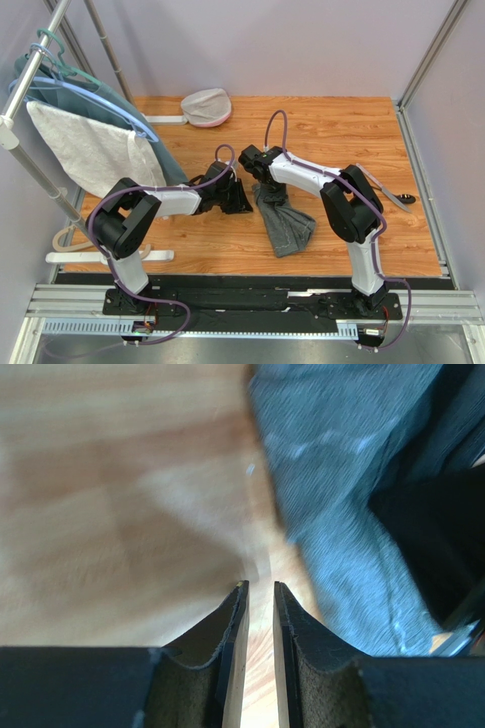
Q: How deep is the napkin seen at <345, 568> relative to the fingertips, in the gripper's pointing direction? (in mm) Return JSON.
A: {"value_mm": 26}
Q: For the next grasp on the napkin seen at <345, 568>, shift left or shift right? Return JSON.
A: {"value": "right"}
